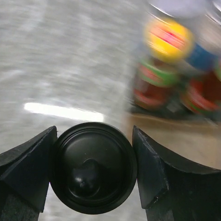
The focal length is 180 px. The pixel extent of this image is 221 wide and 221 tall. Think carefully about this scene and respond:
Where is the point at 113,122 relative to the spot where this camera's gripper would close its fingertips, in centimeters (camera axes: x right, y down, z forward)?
(2.0, 0.4, 19.0)

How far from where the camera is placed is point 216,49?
0.805ft

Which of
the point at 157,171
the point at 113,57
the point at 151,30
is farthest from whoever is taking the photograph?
the point at 113,57

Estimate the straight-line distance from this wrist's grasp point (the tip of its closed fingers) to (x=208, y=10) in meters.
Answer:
0.192

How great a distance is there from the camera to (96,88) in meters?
0.356

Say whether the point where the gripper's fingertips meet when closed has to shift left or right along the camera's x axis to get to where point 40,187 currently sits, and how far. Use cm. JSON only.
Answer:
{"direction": "left", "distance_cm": 2.9}

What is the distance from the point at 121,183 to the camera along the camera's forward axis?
0.420 feet

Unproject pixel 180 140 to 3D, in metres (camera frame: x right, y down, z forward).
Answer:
(0.120, 0.052, 0.319)

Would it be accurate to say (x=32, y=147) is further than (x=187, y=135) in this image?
No

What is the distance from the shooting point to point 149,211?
96mm

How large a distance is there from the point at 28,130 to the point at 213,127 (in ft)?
1.119

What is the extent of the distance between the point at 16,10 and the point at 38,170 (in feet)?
1.474

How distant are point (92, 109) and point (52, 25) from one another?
217 millimetres

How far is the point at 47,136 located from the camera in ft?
0.396

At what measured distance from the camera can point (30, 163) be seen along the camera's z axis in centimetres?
9.2

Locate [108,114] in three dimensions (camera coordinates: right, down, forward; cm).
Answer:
(-0.4, 0.8, 34.3)

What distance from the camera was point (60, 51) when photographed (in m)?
0.379

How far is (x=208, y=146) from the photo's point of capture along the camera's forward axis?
12.35 inches

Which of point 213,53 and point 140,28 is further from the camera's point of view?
point 140,28

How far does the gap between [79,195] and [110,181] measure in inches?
1.07

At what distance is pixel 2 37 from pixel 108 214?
0.437 meters

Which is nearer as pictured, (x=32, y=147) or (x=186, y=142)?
(x=32, y=147)

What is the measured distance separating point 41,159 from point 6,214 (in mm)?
39

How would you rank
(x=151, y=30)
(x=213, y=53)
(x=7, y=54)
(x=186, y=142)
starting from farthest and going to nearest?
(x=7, y=54) → (x=186, y=142) → (x=213, y=53) → (x=151, y=30)

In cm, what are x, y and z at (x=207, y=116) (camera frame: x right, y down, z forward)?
(17.0, 1.0, 32.5)

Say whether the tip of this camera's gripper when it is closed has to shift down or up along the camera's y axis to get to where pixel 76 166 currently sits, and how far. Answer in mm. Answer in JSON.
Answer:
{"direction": "down", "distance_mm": 22}

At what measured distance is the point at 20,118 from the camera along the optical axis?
35.8 centimetres
